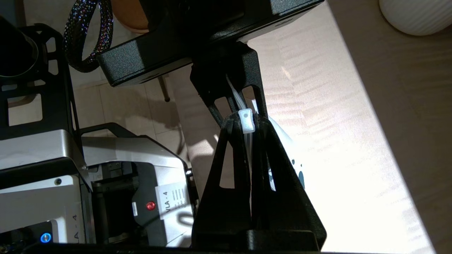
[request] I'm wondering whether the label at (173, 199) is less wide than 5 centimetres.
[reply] Nope
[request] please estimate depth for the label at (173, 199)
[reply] About 27.8 inches
